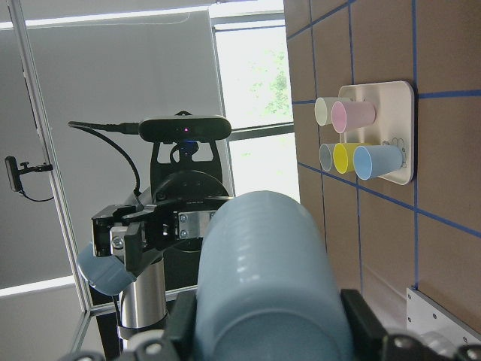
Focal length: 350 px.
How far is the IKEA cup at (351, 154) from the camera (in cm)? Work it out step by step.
Actual span ~ 6.8 cm
Edge pixels: (351, 143), (351, 171)
Span in pixels = 171 - 143 = 28 px
Distance = focal length * actual span / span in pixels = 350 * 6.8 / 28 = 85.0 cm
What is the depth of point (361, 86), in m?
0.872
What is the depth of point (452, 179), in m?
0.631
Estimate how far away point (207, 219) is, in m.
0.263
